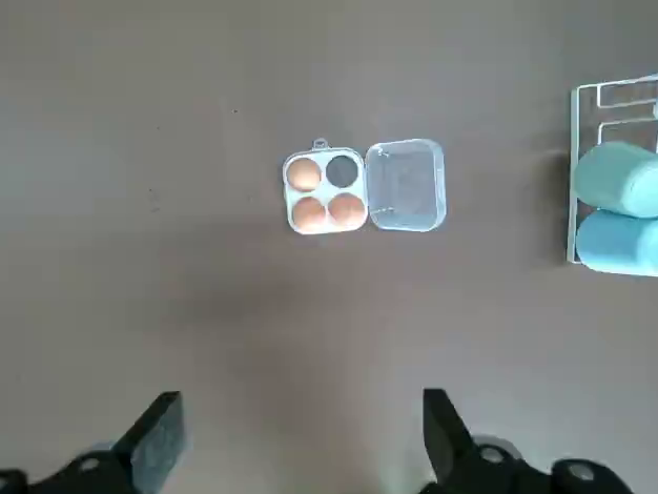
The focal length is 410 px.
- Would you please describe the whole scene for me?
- An open, clear plastic carton sits on a plain greyish-brown surface, with three brown eggs in it and one slot empty. At the right edge, a white rack holds a pale green and a light blue cup-like object. Two dark gripper fingers reach in from the bottom of the view.
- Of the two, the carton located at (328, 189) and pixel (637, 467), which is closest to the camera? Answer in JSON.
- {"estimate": "carton located at (328, 189)"}
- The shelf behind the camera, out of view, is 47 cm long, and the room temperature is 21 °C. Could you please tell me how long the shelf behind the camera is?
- The shelf is 47 cm long.
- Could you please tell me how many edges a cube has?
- A cube has twelve edges.
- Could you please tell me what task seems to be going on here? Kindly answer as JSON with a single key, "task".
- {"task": "packing eggs into or unpacking them from a carton"}
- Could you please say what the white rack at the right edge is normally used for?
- Holding or drying cups and dishes
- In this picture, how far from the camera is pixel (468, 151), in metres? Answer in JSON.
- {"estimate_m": 0.529}
